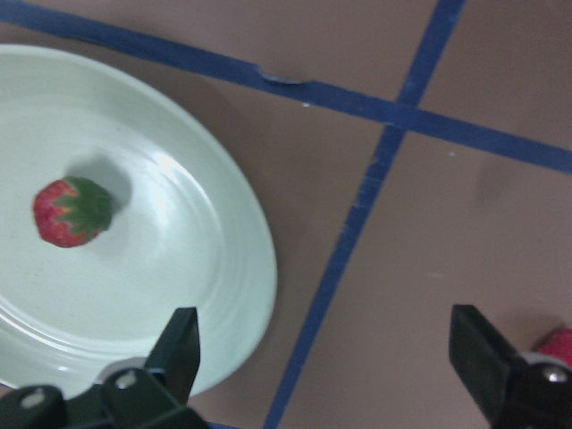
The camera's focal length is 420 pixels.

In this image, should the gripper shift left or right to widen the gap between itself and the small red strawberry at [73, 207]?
right

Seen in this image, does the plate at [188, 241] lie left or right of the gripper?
left

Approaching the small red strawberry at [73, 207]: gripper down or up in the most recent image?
up

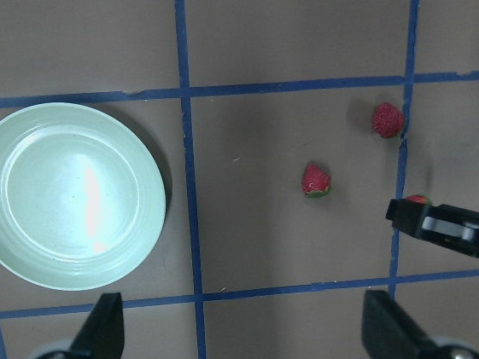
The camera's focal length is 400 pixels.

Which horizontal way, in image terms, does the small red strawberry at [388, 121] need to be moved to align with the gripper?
left

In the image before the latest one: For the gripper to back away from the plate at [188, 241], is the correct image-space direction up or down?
down

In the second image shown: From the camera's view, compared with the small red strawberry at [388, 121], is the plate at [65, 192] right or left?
left

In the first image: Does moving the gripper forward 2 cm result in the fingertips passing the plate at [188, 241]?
No.

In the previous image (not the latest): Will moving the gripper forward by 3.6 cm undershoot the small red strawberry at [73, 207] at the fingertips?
No.

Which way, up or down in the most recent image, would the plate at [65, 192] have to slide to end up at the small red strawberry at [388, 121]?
up

